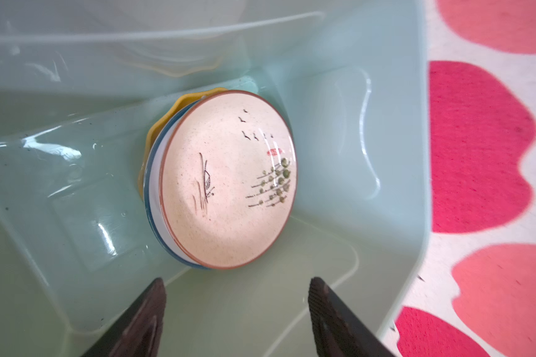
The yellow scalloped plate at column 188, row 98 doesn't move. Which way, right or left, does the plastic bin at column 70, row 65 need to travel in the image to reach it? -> right
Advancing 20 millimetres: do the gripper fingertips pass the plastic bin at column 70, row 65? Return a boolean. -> false
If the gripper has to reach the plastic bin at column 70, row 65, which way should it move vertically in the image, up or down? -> up
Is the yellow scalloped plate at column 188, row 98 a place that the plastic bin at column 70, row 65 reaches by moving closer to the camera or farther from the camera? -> farther
